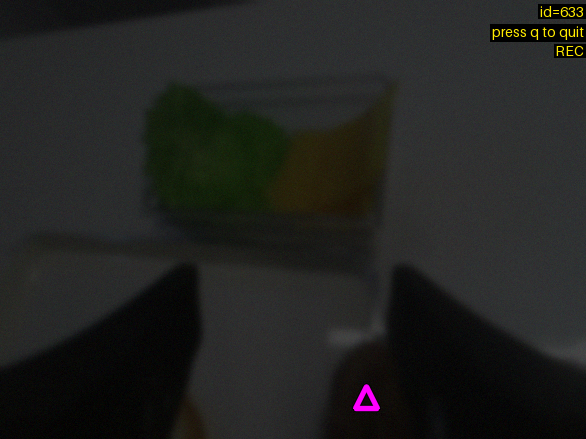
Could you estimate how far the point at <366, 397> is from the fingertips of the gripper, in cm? 15.5cm
